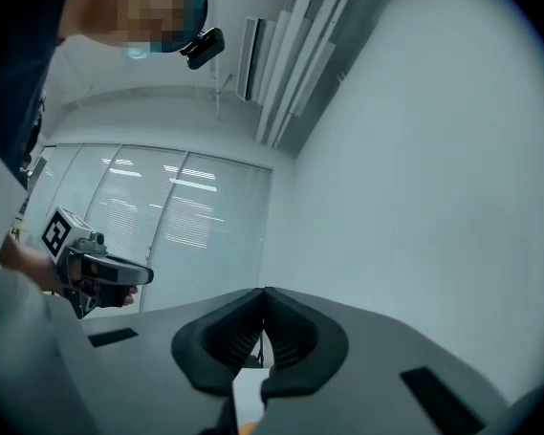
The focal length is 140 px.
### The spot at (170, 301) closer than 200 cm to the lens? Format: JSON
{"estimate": true}

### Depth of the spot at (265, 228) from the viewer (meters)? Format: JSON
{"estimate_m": 1.558}

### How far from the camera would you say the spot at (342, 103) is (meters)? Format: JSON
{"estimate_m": 0.901}

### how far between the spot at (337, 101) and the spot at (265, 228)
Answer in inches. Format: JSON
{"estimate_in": 55.3}

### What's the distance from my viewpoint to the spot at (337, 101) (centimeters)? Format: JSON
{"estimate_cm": 99.6}

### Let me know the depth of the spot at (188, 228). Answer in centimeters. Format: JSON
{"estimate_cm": 137.9}

